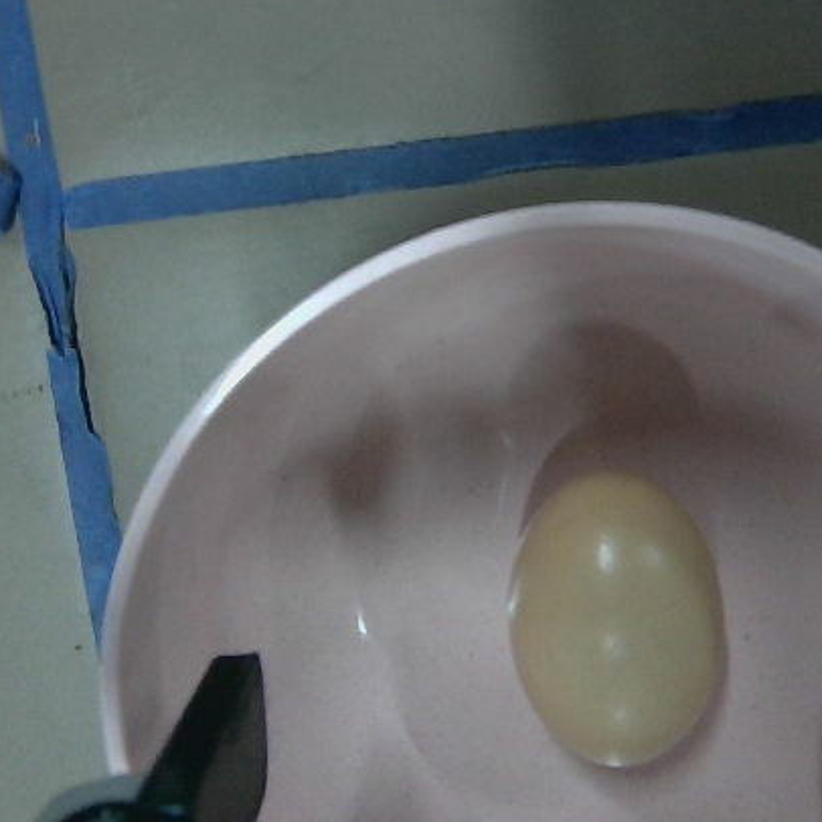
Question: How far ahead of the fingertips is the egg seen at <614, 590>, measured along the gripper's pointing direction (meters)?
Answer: 0.016 m in the pointing direction.

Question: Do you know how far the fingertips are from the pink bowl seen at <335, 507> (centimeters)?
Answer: Approximately 5.9 cm.

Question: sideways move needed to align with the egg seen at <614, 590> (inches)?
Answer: Roughly 0.6 in right for the egg seen at <614, 590>.

